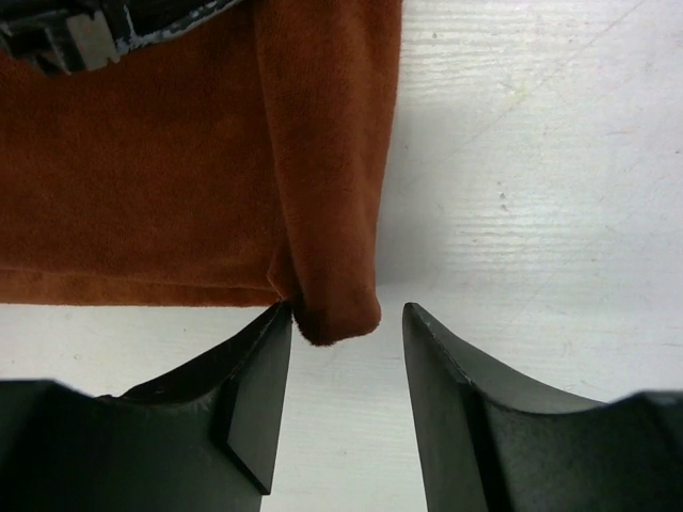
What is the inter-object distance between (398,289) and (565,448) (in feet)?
0.491

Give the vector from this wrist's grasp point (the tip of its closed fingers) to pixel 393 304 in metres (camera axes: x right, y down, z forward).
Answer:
(0.022, 0.002, 0.048)

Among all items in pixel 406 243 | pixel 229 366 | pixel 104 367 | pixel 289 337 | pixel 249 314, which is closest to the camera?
pixel 229 366

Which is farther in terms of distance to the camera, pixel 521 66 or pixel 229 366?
pixel 521 66

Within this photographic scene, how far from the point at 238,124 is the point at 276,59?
39 mm

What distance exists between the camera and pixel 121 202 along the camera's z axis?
0.186 meters

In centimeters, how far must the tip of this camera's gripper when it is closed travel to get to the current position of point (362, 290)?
1.1

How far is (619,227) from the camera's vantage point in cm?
17.3

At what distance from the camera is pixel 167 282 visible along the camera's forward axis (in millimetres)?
202

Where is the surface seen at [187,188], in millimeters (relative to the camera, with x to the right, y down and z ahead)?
(-71, -32, 182)

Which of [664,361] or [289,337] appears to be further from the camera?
[664,361]

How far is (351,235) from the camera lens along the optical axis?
151mm

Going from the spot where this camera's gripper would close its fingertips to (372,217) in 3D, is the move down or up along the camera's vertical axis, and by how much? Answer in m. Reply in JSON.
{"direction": "up", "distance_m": 0.036}

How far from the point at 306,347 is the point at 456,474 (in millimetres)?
140

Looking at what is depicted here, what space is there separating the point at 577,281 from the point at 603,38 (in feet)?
0.313

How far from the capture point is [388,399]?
0.216m

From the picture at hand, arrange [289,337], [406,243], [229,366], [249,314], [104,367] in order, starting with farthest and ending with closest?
[104,367], [249,314], [406,243], [289,337], [229,366]

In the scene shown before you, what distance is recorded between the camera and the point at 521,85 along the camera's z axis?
16.0 centimetres

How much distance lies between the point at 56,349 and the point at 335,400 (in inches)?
6.29

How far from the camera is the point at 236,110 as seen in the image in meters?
0.168

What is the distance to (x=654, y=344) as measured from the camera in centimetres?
18.8

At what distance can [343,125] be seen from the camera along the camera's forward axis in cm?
14.3

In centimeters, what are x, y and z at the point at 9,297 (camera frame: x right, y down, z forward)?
(-17.9, 1.8, 21.7)

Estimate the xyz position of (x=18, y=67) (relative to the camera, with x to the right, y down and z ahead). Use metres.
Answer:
(-0.130, -0.077, 0.163)

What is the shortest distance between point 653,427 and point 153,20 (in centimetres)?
12.2

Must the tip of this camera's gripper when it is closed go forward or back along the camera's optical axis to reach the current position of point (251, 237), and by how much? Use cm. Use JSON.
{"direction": "forward", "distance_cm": 3.7}
